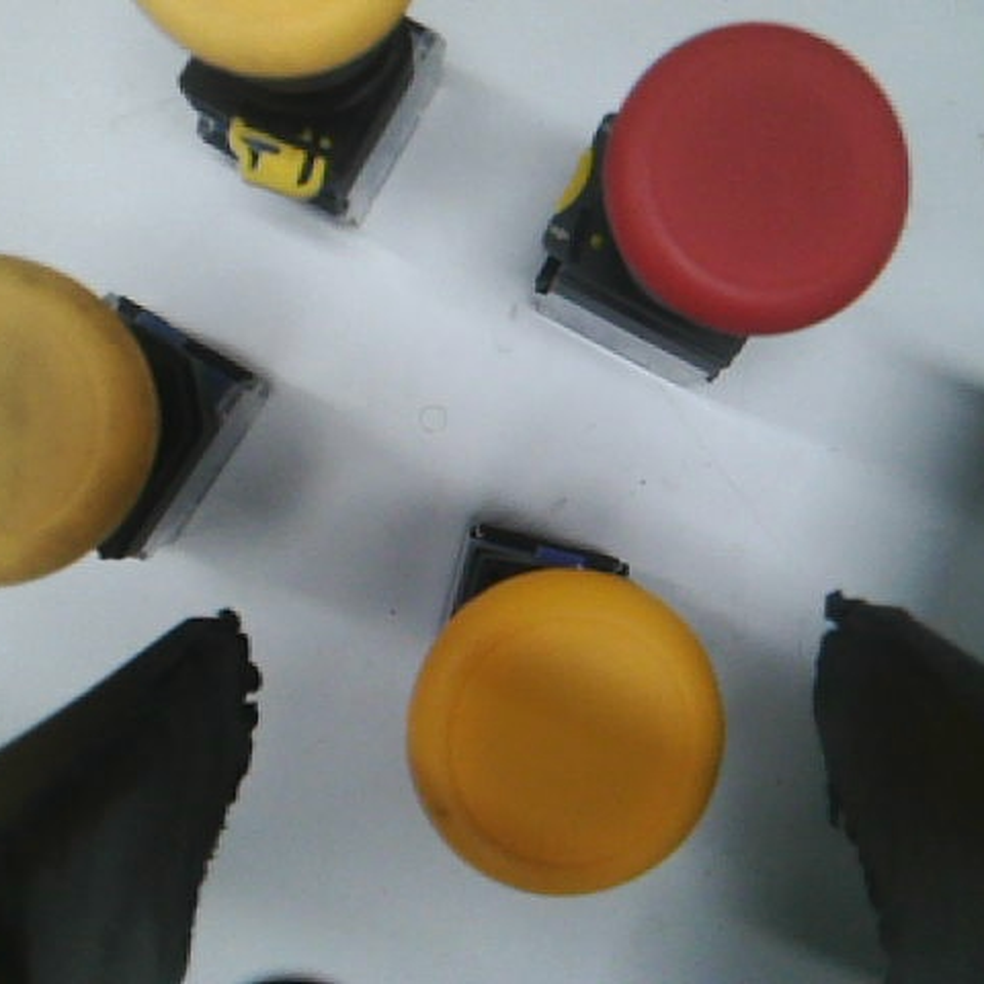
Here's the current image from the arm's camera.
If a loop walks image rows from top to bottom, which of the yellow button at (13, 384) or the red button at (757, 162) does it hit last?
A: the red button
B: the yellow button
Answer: B
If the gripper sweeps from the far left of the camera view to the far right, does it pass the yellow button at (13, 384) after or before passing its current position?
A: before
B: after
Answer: A
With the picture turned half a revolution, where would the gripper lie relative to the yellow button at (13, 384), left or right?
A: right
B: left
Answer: B
